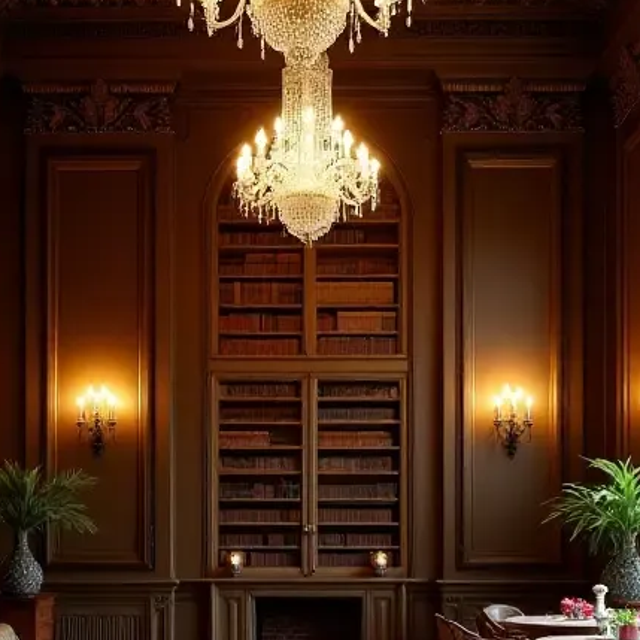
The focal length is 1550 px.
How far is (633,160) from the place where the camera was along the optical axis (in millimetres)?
12237

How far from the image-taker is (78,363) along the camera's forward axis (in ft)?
42.4

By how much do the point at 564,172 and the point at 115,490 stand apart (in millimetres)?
4622

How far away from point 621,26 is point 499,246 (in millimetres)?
2075

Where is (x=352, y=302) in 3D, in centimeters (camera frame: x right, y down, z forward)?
(28, -15, 1323)

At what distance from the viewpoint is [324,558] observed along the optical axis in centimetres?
1297

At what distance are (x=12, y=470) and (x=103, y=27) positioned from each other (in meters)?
3.92

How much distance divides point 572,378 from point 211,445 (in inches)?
121

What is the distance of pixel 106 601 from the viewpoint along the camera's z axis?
12.7 metres

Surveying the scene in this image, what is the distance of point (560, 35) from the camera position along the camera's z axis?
42.9 ft

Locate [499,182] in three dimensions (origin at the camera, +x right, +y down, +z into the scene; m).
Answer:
(1.52, -1.16, 13.16)

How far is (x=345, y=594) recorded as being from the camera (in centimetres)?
1288

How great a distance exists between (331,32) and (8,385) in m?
6.50

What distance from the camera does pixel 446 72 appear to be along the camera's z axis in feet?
43.0

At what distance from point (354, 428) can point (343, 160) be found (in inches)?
167

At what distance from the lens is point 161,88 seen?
13.1 metres

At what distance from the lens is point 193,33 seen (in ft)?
42.7

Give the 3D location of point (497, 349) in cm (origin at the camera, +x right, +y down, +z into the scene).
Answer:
(149, 25, 1305)
